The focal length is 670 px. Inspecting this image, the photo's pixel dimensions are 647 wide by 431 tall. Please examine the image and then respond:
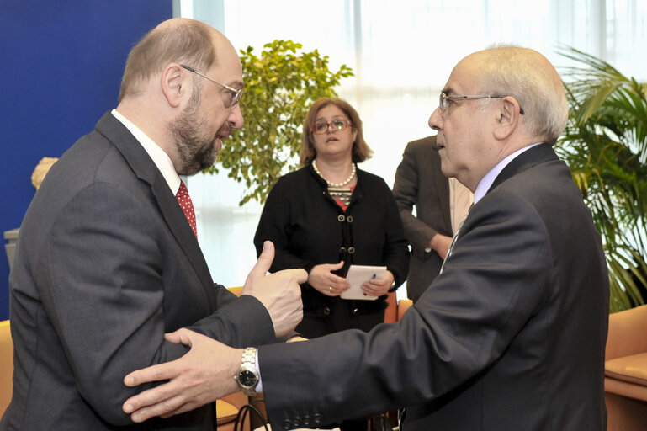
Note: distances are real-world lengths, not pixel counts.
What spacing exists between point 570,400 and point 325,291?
1924 mm

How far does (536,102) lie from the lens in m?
1.66

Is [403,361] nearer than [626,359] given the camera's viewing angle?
Yes

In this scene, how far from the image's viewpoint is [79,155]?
1.44 m

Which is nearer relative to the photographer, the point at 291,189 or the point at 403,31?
the point at 291,189

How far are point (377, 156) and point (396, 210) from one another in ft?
11.3

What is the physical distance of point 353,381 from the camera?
143 centimetres

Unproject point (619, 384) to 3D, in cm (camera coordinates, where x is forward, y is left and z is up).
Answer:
(347, -154, -88)

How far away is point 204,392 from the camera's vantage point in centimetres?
144

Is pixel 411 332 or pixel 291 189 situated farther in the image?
pixel 291 189

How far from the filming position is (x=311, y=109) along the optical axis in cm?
390

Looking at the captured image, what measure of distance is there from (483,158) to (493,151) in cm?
3

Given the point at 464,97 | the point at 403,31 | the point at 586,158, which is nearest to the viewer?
the point at 464,97

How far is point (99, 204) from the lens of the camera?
132 cm

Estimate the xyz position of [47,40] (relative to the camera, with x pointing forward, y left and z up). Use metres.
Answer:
(5.43, 2.24, 1.42)

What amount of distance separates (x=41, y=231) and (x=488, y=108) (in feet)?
3.62

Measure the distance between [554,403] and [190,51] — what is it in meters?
1.18

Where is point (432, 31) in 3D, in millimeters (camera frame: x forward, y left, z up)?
(7059, -1147, 1944)

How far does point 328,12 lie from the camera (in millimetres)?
6980

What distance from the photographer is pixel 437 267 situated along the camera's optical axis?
3.67 metres

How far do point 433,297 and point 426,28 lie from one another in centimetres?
604

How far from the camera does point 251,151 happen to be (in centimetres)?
518

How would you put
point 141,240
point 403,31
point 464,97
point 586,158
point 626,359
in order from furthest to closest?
point 403,31
point 586,158
point 626,359
point 464,97
point 141,240
